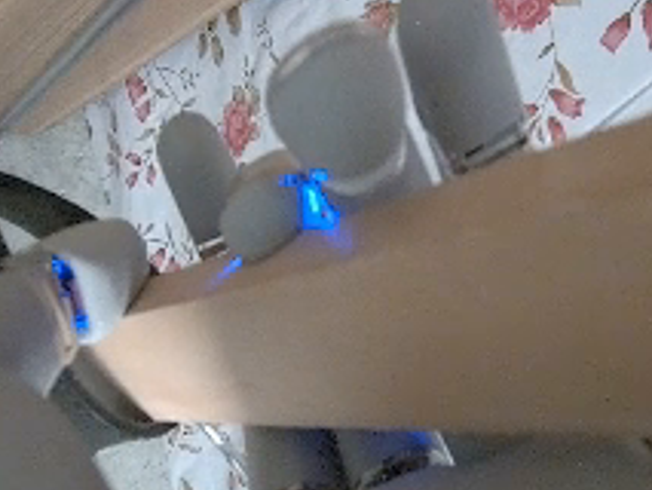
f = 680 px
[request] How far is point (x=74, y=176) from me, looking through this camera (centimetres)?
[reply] 85.6
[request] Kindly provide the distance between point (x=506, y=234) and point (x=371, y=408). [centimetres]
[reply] 3.9
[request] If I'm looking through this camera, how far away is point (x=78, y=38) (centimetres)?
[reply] 64.0
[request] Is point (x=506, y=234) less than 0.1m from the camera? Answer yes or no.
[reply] Yes.
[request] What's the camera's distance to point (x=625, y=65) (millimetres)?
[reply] 426
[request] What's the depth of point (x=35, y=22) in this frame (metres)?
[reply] 0.597
